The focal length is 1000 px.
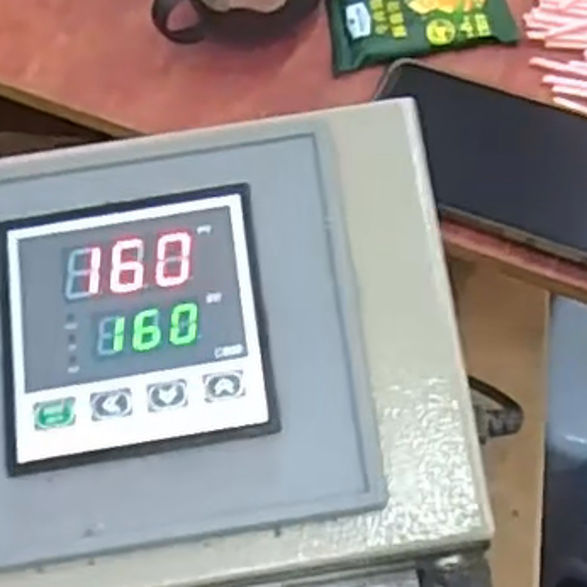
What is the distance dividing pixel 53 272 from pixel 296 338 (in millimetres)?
70

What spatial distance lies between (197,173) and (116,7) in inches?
11.99

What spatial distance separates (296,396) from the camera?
265mm

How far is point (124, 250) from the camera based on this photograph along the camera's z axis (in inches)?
11.12

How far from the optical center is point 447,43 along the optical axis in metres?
0.511

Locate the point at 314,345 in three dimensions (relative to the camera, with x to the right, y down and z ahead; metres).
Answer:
(0.006, 0.014, 0.269)

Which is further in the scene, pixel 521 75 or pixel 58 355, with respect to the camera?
pixel 521 75

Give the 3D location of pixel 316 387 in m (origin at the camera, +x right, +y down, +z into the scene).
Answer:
(0.006, 0.025, 0.265)

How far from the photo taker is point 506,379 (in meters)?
0.571

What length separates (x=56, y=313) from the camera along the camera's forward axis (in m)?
0.278

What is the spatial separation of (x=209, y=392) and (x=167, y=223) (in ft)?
0.166

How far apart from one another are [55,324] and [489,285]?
362 millimetres

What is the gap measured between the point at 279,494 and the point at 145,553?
3.8 cm

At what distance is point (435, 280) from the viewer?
10.90 inches

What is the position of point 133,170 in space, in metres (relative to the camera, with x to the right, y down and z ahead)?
(-0.045, -0.035, 0.289)

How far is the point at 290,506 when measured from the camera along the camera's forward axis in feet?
0.846

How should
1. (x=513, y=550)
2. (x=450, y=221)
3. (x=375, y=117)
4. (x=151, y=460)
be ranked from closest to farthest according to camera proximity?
(x=151, y=460) → (x=375, y=117) → (x=450, y=221) → (x=513, y=550)

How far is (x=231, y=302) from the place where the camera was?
0.900 feet

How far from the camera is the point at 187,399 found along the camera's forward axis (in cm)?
26.7

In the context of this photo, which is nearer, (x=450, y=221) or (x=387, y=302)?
(x=387, y=302)

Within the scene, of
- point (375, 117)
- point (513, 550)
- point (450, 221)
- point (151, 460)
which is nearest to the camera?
point (151, 460)

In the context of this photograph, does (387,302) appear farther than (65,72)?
No

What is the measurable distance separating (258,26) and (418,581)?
335 millimetres
